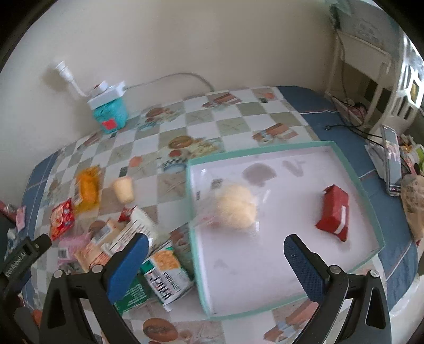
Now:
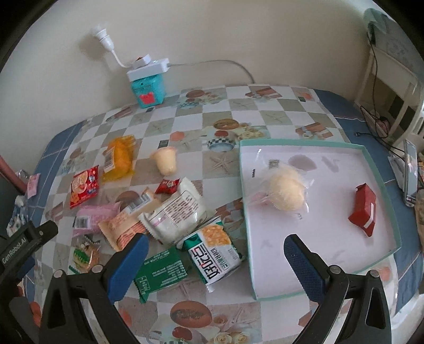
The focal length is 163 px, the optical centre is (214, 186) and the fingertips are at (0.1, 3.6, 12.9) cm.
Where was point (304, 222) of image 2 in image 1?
[258, 239]
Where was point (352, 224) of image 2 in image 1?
[320, 231]
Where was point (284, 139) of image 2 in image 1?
[239, 150]
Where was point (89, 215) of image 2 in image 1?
[67, 246]
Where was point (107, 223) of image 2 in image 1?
[80, 254]
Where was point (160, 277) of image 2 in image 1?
[127, 298]
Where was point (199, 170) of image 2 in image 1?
[154, 195]
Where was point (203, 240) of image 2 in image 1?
[155, 265]
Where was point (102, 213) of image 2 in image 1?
[77, 244]
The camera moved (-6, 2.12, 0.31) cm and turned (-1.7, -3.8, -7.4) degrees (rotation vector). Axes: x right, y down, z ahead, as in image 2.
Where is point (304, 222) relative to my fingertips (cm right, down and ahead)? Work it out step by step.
Same point in image 1: (258, 239)
Lens distortion: too large to triangulate
Depth ≈ 20.4 cm
Right of the camera ≈ 12.8 cm
Down from the camera ≈ 5.1 cm
Offset = (right, down, depth) − fingertips = (12.8, 5.1, 20.4) − (0.1, 3.6, 12.9) = (12.7, 1.5, 7.5) cm
Is that point where the fingertips would close? no
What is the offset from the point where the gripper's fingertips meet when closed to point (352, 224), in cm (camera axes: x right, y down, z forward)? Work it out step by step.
Same point in image 1: (320, 231)
Lens distortion: too large to triangulate
Depth ≈ 18.9 cm
Right of the camera ≈ 22.2 cm
Down from the camera ≈ 6.1 cm
Offset = (right, down, depth) − fingertips = (22.2, 6.1, 18.9) − (0.1, 3.6, 12.9) = (22.1, 2.5, 6.0) cm
Is that point where the fingertips would close? no
